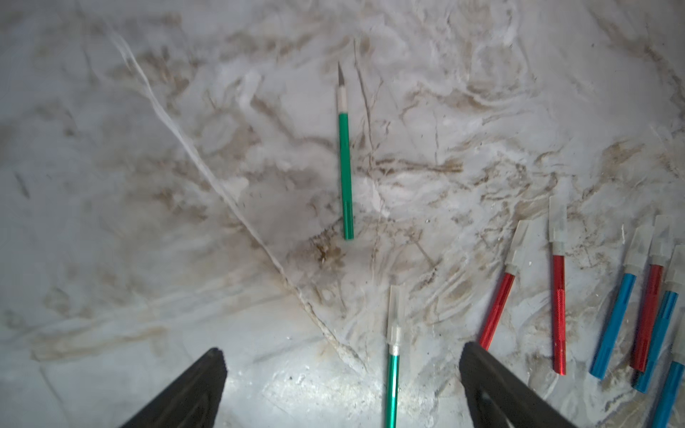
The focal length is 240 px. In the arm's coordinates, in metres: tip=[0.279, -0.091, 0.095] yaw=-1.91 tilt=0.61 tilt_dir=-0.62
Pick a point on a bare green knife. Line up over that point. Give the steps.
Bare green knife: at (344, 166)
Spot straight below the gripper: (316, 307)
Gap right in the picture: about 0.020 m
Gap up in the picture: about 0.100 m
Picture right, in the arm's axes = (cos(yaw), sin(yaw)) = (cos(-1.91), sin(-1.91)) = (-0.333, -0.943)
Picture up, in the arm's axes = (-sin(yaw), cos(yaw)) = (0.943, -0.333)
Move = gap right * picture right + gap up * picture up = 0.020 * (-0.333, -0.943) + 0.100 * (0.943, -0.333) = (0.088, -0.052) m
New position = tip + move = (0.279, -0.091) + (0.088, -0.052) = (0.367, -0.143) m
Distance to move = sqrt(0.088^2 + (-0.052)^2) = 0.102 m
Lined up before the move (within 0.02 m)? 0.102 >= 0.02, so no
